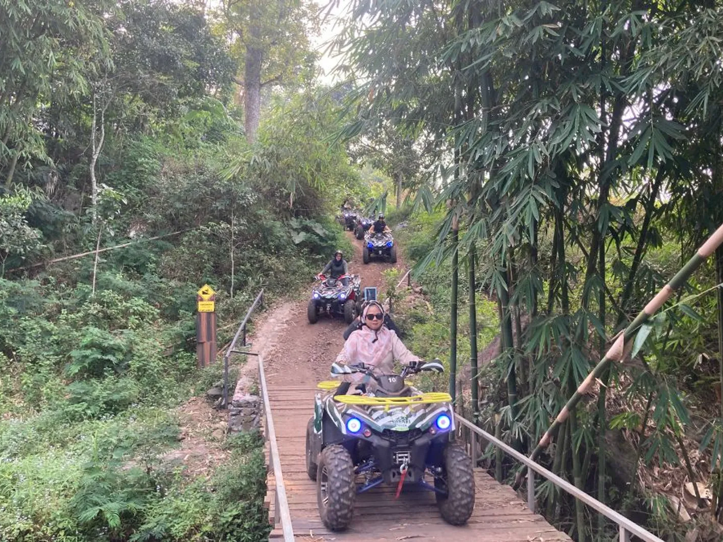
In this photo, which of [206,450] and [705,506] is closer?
[705,506]

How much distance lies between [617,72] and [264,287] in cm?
997

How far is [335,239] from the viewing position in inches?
619

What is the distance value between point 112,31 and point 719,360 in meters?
13.0

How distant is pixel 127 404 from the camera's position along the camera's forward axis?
8.18m

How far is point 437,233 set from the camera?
4.51 metres

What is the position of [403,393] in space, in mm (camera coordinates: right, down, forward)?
(289, 852, 3896)

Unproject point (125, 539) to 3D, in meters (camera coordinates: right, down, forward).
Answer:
(-2.20, 2.50, 5.25)

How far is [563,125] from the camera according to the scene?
3.46m

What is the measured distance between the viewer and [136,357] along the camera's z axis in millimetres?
9090

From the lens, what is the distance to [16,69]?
29.4 ft

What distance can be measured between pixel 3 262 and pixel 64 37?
173 inches

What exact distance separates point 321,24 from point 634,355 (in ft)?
12.1

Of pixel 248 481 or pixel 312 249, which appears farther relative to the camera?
pixel 312 249

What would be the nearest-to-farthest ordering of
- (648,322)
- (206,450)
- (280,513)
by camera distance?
(648,322), (280,513), (206,450)

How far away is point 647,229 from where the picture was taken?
12.9 feet

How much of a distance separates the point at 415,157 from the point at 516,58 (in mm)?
1725

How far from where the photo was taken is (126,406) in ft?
26.7

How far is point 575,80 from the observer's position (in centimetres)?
359

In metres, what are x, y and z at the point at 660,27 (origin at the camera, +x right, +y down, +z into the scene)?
(1.66, -1.35, 3.12)

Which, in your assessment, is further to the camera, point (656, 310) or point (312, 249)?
point (312, 249)

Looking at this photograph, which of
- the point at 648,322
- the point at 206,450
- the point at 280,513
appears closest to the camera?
the point at 648,322

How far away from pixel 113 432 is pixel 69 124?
9.12m
